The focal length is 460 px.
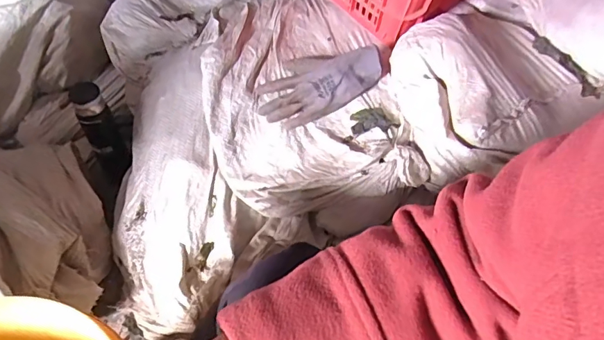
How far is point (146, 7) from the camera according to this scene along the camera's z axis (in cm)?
112.5

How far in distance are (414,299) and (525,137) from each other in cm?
52.3

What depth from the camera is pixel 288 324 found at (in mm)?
291

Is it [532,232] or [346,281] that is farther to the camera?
[346,281]

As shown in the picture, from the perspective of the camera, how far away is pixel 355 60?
0.830 meters

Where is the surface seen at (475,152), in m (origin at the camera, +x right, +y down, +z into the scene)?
(0.261, -0.027, 0.693)

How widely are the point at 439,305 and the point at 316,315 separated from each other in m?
0.083

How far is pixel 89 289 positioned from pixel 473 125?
706 mm

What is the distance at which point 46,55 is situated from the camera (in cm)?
115.3

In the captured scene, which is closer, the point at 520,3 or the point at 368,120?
the point at 368,120

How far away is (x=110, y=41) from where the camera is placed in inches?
44.60

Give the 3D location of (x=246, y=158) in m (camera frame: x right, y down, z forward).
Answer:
(-0.102, -0.021, 0.844)

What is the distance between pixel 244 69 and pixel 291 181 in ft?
0.804

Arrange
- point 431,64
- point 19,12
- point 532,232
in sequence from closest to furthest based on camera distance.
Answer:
point 532,232 < point 431,64 < point 19,12

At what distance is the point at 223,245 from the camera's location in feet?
2.692

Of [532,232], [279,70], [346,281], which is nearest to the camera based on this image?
[532,232]

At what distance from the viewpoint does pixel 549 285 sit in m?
0.200

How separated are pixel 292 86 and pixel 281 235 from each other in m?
0.277

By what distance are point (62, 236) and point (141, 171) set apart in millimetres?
179

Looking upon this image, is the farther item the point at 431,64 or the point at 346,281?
the point at 431,64

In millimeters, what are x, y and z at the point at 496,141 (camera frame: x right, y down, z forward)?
(294, -43, 701)

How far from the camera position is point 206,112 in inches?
33.93

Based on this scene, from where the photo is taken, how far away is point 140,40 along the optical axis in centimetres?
110.4
